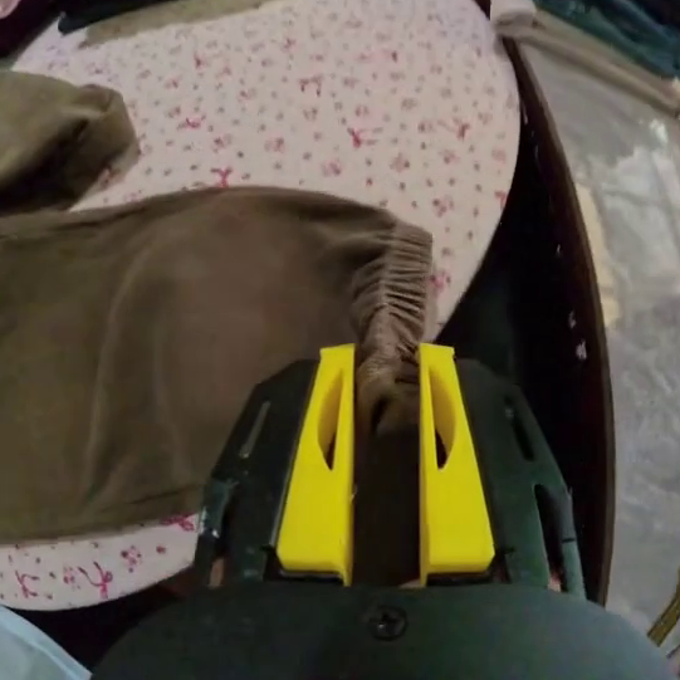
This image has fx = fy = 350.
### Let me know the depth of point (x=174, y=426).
Approximately 21.6cm.

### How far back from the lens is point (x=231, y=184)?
Approximately 26.5cm.

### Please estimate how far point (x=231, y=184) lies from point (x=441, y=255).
Approximately 17.7cm.

